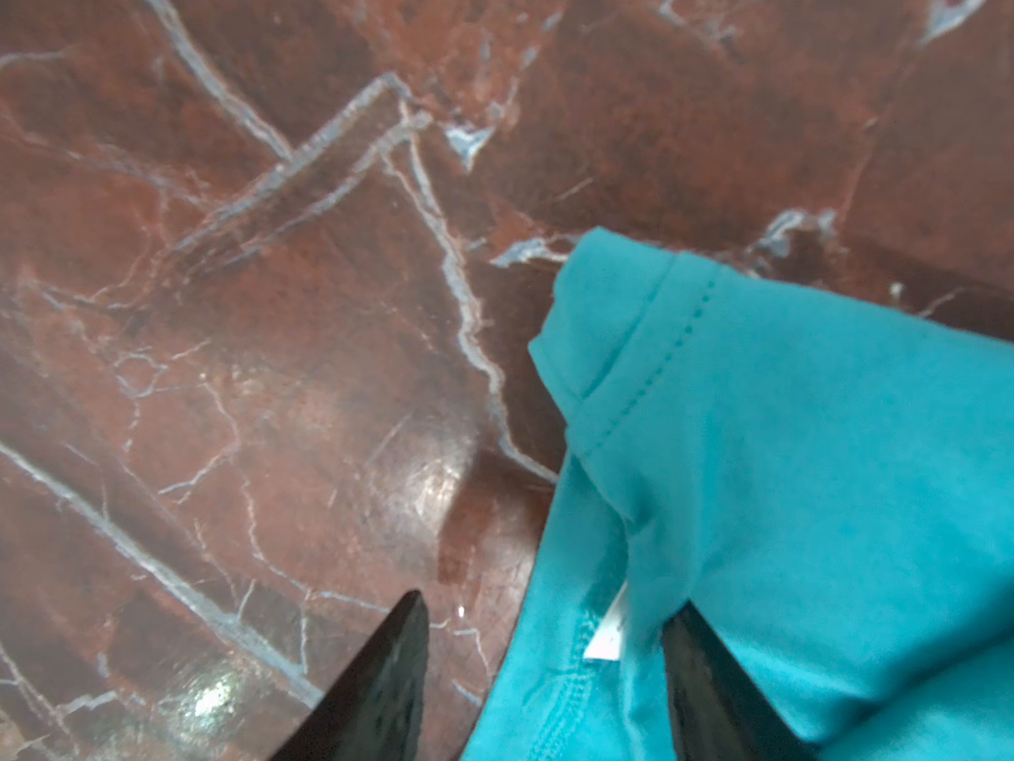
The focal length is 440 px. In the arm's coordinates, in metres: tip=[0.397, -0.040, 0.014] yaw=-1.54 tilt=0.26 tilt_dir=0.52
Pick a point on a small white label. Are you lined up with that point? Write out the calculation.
Small white label: pixel (607, 632)
Where the gripper would land: (540, 605)
Gap right in the picture: about 0.015 m
Gap up in the picture: about -0.004 m
Picture right, in the arm's axes = (cos(yaw), sin(yaw)) = (cos(-1.54), sin(-1.54)) = (0.031, -1.000)
Picture up, in the arm's axes = (-sin(yaw), cos(yaw)) = (1.000, 0.031)
Move = gap right * picture right + gap up * picture up = 0.015 * (0.031, -1.000) + (-0.004) * (1.000, 0.031) = (-0.004, -0.015) m
Goal = tip + move = (0.397, -0.040) + (-0.004, -0.015) = (0.393, -0.055) m
Length of the move = sqrt((-0.004)^2 + (-0.015)^2) = 0.016 m
Lined up (within 0.02 m)? 0.016 < 0.02, so yes
